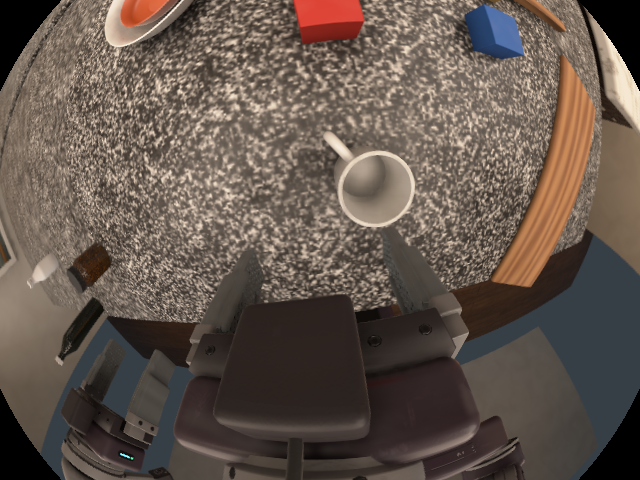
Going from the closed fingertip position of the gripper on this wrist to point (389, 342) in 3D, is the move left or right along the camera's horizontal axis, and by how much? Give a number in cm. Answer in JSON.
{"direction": "right", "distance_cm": 2.2}

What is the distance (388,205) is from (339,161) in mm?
78

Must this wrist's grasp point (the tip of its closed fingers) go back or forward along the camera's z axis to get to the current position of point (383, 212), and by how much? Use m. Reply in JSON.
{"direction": "forward", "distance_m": 0.078}

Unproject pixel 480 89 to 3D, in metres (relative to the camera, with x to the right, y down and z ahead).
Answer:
(0.248, -0.233, 0.202)

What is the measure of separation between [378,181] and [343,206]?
10.4 centimetres

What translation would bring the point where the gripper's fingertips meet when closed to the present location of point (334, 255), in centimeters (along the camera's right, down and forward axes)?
(2.4, 1.4, 18.8)

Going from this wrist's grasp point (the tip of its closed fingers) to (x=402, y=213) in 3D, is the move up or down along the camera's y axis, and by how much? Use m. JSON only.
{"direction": "up", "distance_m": 0.039}

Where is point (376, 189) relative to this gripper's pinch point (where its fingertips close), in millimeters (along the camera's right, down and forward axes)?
(79, -82, 127)

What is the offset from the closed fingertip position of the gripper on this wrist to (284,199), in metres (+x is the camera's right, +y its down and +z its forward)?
(-0.051, -0.069, 0.140)

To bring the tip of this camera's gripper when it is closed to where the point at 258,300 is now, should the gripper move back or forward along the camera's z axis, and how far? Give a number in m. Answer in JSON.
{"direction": "back", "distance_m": 0.019}

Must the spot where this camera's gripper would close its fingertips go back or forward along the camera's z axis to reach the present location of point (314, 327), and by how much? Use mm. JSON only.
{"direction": "back", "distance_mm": 112}

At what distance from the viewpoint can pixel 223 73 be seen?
20.2 cm

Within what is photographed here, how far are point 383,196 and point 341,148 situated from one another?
0.329 ft

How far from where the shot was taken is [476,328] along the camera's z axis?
2037 millimetres

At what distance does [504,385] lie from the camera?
6.323ft

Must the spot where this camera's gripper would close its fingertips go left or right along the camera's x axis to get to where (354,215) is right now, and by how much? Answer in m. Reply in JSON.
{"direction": "right", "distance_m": 0.036}

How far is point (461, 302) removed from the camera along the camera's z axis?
1.742 meters

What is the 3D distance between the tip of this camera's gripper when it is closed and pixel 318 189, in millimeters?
156

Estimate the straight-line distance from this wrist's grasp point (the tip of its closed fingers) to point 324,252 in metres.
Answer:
0.185

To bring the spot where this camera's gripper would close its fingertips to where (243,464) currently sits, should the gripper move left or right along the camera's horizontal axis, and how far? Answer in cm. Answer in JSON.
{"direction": "left", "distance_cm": 2.0}
